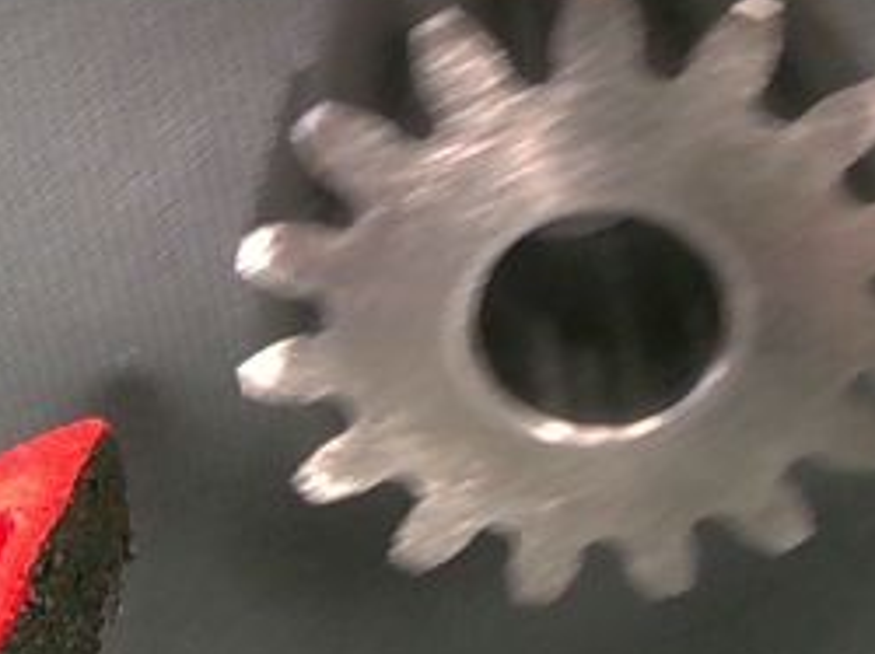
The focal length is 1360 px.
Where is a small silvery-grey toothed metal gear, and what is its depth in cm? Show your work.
Location: (680, 159)
Edges: (272, 293), (874, 276)
Span in the image = sqrt((874 - 272)^2 + (293 - 276)^2) = 602 px
Physical span ≈ 3.5 cm
Distance from the camera = focal length * physical span / span in the image = 1360 * 3.5 / 602 = 7.9 cm
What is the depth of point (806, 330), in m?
0.079
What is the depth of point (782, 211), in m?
0.077
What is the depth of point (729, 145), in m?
0.075
